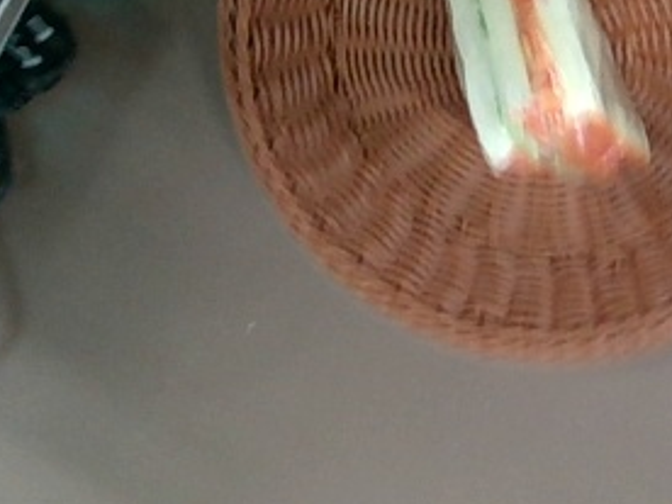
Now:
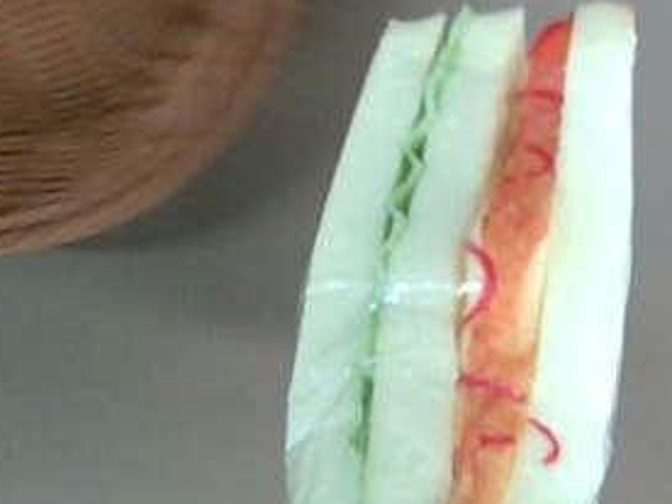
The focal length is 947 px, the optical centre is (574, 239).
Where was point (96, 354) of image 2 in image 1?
[467, 427]
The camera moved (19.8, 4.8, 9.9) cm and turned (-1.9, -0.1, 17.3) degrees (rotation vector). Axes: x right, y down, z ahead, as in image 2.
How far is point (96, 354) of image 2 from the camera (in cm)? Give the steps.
Same point in image 1: (467, 427)
Lens distortion: small
Without the rotation = (467, 427) rotated by (1.9, 0.1, -17.3) degrees = (525, 418)
Shift in x = 525 − 96 = 429 px
Pixels from centre = 525 − 574 = -49 px
Depth = (focal length × move right − pixels from centre × move ahead) / shift = (947 × 19.8 − (-49) × 9.9) / 429 = (18750.6 − (-485.1)) / 429 = 19235.7 / 429 = 44.8 cm
